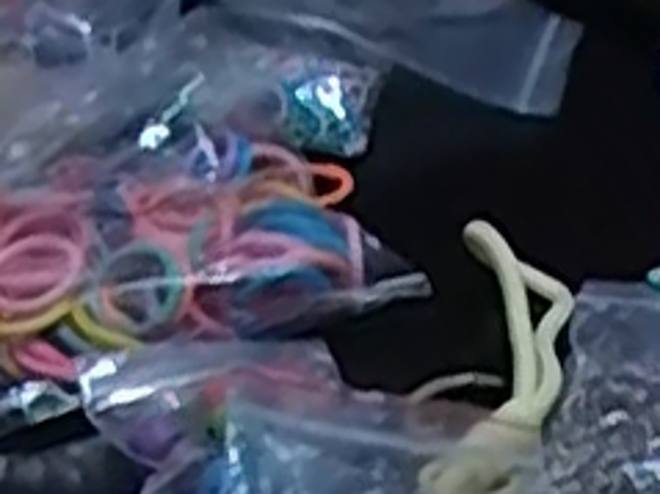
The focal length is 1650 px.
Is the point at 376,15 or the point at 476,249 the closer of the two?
the point at 476,249

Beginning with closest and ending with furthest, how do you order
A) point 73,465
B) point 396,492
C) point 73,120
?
point 396,492, point 73,465, point 73,120

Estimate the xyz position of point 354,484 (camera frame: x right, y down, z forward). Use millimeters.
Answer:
(5, 49, 339)

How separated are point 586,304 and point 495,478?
82 millimetres

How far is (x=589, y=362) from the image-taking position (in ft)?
1.252

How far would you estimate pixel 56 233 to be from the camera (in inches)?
17.03

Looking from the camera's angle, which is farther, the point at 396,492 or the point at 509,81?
the point at 509,81

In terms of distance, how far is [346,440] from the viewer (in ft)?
1.123

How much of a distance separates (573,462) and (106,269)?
0.420 ft

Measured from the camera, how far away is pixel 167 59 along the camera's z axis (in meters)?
0.527

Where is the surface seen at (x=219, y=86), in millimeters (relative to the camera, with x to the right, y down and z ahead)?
(-32, -47, 490)

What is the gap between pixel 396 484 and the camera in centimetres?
34.2

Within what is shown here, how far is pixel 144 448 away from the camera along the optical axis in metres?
0.376

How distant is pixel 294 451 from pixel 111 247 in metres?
0.100

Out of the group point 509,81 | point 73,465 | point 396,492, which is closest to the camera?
point 396,492

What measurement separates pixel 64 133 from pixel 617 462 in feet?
0.673

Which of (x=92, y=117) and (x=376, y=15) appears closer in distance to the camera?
(x=92, y=117)

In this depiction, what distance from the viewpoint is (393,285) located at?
0.412 meters

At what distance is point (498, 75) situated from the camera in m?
0.533

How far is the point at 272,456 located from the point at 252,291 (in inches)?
3.28

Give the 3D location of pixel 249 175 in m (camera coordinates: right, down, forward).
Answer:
(-0.022, -0.020, 0.462)

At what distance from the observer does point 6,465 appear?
0.395 m

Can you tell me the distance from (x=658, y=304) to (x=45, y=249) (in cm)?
15.7
